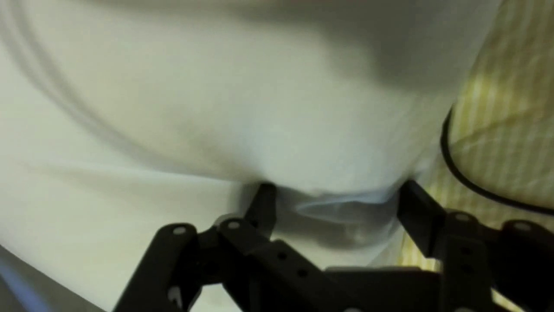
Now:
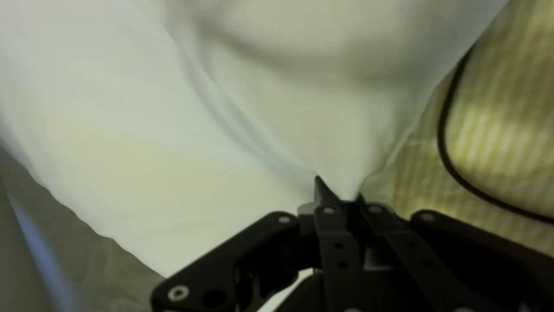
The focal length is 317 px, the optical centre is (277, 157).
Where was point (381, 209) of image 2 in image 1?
on the gripper
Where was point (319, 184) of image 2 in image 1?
on the gripper
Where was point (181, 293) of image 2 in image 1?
on the gripper
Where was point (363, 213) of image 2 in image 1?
on the gripper
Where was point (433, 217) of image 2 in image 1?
on the gripper
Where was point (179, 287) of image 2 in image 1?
on the gripper
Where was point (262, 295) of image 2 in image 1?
on the gripper
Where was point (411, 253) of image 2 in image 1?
on the gripper
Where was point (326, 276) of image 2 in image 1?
on the gripper
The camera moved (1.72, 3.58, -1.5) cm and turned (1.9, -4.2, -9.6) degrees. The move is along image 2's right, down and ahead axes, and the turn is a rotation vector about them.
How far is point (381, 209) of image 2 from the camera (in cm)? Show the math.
Match in image 1: it moves with the camera, so can't triangulate
Depth by eye: about 12.7 cm
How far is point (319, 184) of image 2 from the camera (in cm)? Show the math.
Match in image 1: it moves with the camera, so can't triangulate
Depth by eye: about 15.8 cm
